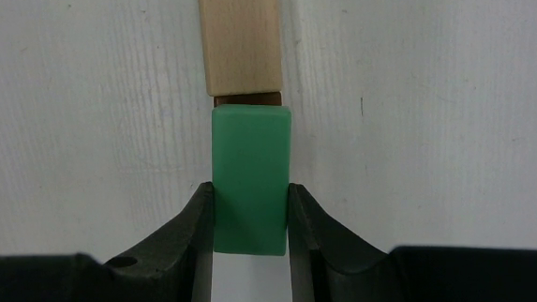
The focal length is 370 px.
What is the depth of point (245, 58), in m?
0.140
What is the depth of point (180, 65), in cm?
18.1
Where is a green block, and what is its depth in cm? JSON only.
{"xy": [249, 134], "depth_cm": 13.7}
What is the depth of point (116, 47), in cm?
17.9
